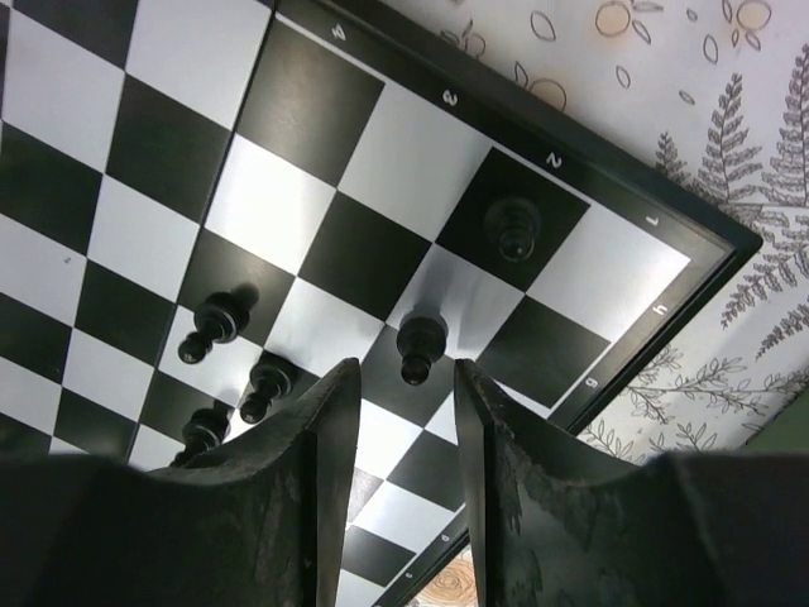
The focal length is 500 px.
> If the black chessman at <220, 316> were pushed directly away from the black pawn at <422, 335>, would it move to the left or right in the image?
left
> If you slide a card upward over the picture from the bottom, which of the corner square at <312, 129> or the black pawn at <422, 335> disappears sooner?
the black pawn
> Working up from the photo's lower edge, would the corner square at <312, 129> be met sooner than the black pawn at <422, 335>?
no
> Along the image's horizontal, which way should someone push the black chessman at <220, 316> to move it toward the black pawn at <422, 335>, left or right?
right
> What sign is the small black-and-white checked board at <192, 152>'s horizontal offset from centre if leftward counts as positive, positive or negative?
positive
